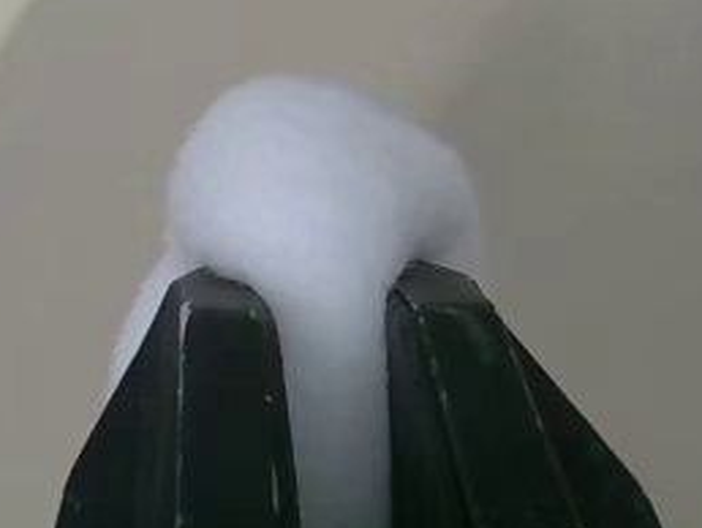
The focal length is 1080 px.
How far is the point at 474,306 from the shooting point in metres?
0.082

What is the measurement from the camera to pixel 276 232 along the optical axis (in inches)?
3.22

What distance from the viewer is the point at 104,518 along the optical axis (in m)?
0.064

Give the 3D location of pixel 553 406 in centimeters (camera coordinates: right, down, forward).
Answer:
(1.3, 0.9, 7.4)

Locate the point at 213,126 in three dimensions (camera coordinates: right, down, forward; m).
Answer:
(-0.012, -0.012, 0.093)

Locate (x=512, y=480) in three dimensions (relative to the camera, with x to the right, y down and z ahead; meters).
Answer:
(0.010, 0.013, 0.069)

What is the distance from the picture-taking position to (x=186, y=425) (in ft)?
0.217

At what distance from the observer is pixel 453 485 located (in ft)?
0.223

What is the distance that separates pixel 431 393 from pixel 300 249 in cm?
1.5

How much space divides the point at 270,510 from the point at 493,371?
0.067ft

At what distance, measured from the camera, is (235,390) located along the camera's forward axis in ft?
0.224

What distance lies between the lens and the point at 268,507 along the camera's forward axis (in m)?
0.063

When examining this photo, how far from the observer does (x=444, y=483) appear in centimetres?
6.9

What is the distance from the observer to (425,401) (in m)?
0.074
